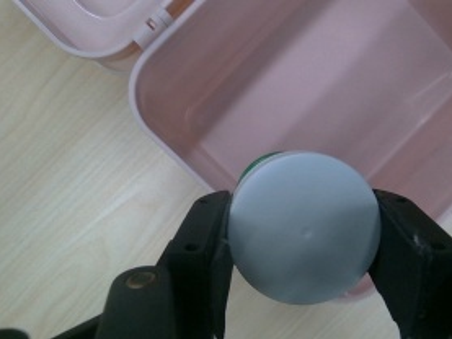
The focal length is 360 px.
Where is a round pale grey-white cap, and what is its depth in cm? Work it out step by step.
Position in the image: (302, 220)
Endpoints: (229, 228), (381, 228)
Span in the image = 381 - 229 = 152 px
Physical span ≈ 4.0 cm
Depth = focal length · physical span / span in the image = 360 · 4.0 / 152 = 9.5 cm
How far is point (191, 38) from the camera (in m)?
0.186
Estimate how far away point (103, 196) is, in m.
0.286
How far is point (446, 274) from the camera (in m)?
0.072
